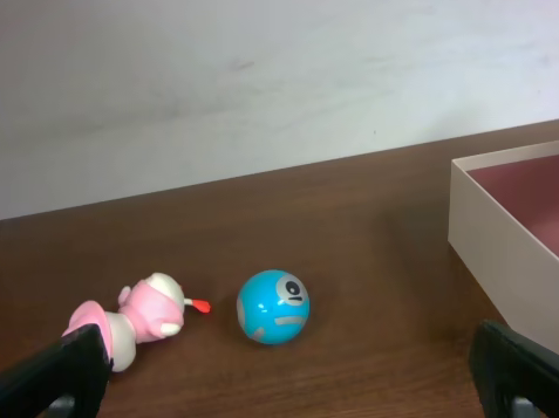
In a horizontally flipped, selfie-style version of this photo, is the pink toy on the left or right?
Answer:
right
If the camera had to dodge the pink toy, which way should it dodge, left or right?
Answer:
right
